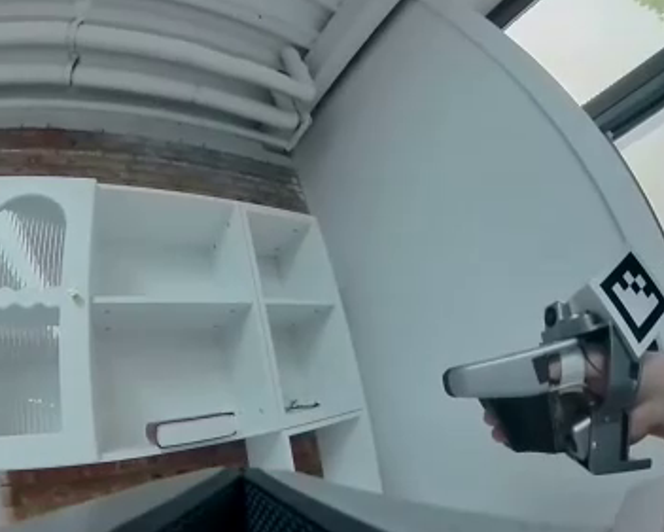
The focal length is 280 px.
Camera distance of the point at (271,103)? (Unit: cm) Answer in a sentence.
The point at (271,103) lies at roughly 132 cm from the camera.
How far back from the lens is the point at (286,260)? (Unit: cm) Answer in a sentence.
The point at (286,260) is at a depth of 107 cm.
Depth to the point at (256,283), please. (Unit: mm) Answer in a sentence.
The point at (256,283) appears at a camera distance of 731 mm.
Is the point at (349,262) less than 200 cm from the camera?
Yes.
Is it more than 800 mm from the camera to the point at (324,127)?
Yes.
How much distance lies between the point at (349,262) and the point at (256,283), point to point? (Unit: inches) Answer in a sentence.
The point at (256,283) lies at a distance from the point at (349,262) of about 25 in.
